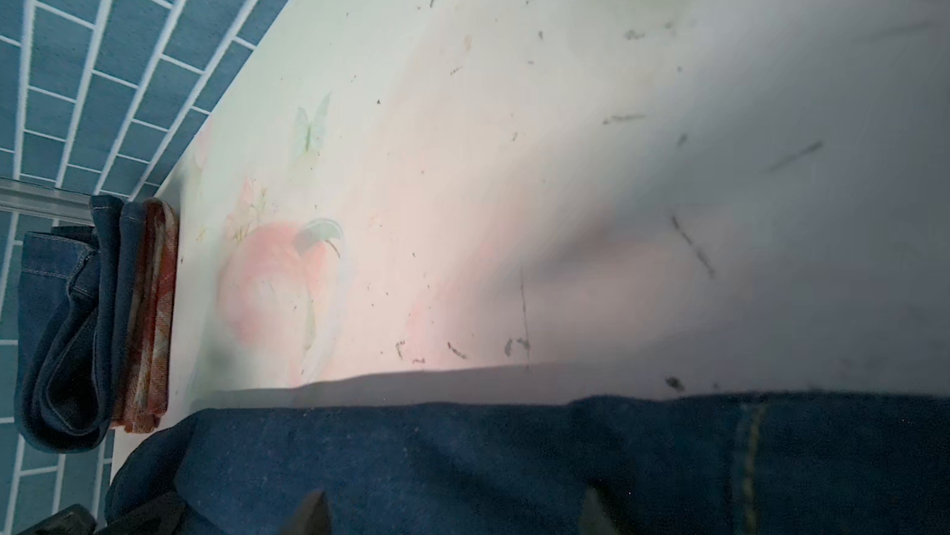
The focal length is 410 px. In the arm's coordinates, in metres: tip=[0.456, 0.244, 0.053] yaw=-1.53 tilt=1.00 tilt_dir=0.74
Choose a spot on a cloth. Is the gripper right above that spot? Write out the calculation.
Cloth: at (489, 462)
Going straight down, the gripper lands at: (515, 487)
Error right in the picture: about -0.009 m
Error up in the picture: about 0.005 m
Picture right, in the arm's axes = (cos(yaw), sin(yaw)) = (cos(-1.53), sin(-1.53)) = (0.041, -0.999)
Picture up, in the arm's axes = (-sin(yaw), cos(yaw)) = (0.999, 0.041)
Move = error right * picture right + error up * picture up = -0.009 * (0.041, -0.999) + 0.005 * (0.999, 0.041) = (0.005, 0.009) m
New position = tip + move = (0.456, 0.244) + (0.005, 0.009) = (0.461, 0.253) m
Length of the move = sqrt(0.005^2 + 0.009^2) = 0.010 m
Lined up (within 0.02 m)? 0.010 < 0.02, so yes
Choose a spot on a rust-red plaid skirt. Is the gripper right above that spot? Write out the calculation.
Rust-red plaid skirt: at (150, 323)
Going straight down, the gripper lands at: (515, 487)
Error right in the picture: about -0.414 m
Error up in the picture: about 0.076 m
Picture right, in the arm's axes = (cos(yaw), sin(yaw)) = (cos(-1.53), sin(-1.53)) = (0.041, -0.999)
Picture up, in the arm's axes = (-sin(yaw), cos(yaw)) = (0.999, 0.041)
Move = error right * picture right + error up * picture up = -0.414 * (0.041, -0.999) + 0.076 * (0.999, 0.041) = (0.059, 0.417) m
New position = tip + move = (0.456, 0.244) + (0.059, 0.417) = (0.515, 0.661) m
Length of the move = sqrt(0.059^2 + 0.417^2) = 0.421 m
Lined up (within 0.02 m)? 0.421 >= 0.02, so no
